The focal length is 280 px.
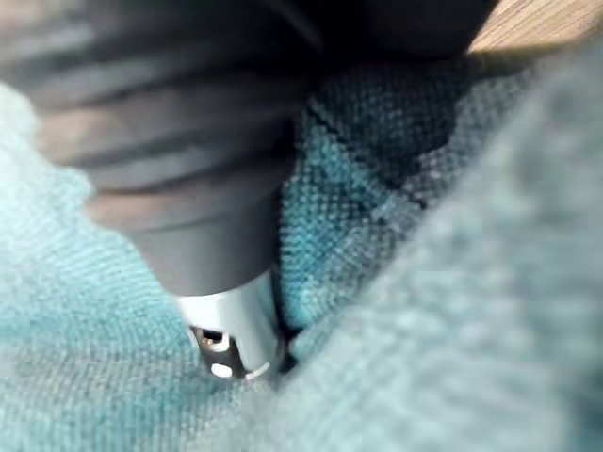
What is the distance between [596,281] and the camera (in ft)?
0.158

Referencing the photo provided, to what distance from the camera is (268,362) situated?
0.097 metres

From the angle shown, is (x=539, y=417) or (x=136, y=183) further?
(x=136, y=183)

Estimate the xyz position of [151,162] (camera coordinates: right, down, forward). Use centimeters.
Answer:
(-3.4, -1.8, 6.8)

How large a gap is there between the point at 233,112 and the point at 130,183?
0.103 feet

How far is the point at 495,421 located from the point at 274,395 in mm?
66

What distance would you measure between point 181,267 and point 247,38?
0.209ft

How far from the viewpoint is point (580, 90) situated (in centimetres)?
5.5

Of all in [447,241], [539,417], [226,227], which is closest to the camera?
[539,417]

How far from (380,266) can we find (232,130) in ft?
0.207

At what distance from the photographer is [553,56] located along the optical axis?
5.5cm

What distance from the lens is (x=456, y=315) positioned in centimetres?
6.2

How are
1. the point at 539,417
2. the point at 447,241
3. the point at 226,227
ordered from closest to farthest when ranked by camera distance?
the point at 539,417 → the point at 447,241 → the point at 226,227

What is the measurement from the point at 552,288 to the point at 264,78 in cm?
7.7

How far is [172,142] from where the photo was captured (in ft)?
0.217

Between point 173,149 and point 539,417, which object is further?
point 173,149

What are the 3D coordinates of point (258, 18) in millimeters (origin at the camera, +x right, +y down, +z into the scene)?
(-9, -57, 75)

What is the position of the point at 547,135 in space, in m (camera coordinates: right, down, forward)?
(0.056, -0.022, 0.062)

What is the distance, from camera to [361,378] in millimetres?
65

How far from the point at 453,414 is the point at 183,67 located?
0.289 feet

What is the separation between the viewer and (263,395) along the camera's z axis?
0.314 ft

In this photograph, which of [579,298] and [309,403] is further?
[309,403]

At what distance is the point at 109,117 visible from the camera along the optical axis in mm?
63
